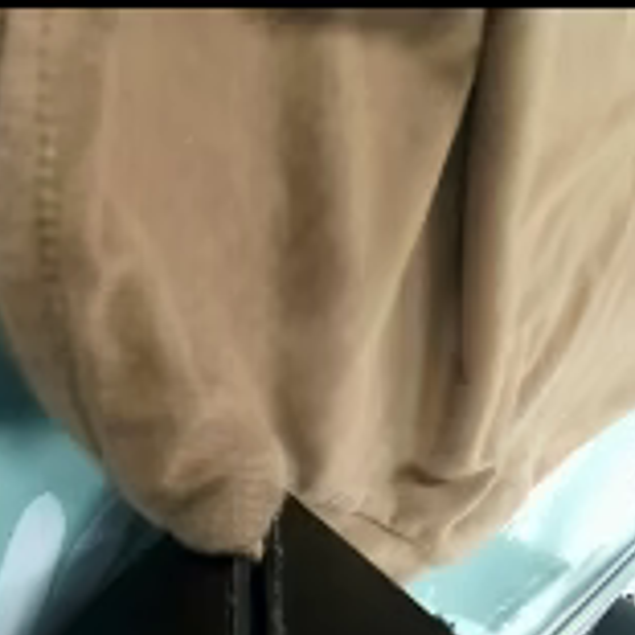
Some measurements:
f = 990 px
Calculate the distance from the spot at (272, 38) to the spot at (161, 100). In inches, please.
1.0 inches.

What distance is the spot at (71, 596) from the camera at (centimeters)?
18.5 centimeters.

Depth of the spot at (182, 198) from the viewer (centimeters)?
15.9 centimeters.

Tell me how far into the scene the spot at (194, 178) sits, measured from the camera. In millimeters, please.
160 millimeters.

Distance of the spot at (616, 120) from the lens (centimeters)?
30.4 centimeters.

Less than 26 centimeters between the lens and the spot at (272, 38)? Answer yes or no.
Yes.

